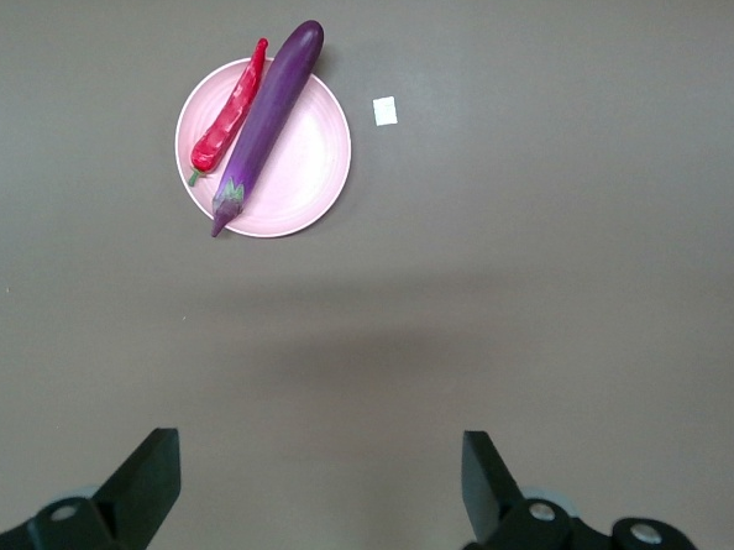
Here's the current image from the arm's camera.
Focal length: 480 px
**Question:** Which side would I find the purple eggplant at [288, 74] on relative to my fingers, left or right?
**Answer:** left

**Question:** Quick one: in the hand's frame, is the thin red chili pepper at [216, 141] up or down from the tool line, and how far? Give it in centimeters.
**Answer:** up 16.0

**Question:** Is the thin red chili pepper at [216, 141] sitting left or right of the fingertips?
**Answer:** left

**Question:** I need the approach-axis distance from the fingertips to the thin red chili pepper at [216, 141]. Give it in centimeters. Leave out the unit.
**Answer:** 38.6

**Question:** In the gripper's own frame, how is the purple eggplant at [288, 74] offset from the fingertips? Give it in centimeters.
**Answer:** left 5.8; up 22.4; forward 35.3

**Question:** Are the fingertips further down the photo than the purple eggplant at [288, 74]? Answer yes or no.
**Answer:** Yes.

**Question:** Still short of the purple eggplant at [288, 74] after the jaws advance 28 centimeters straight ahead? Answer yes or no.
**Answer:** Yes.

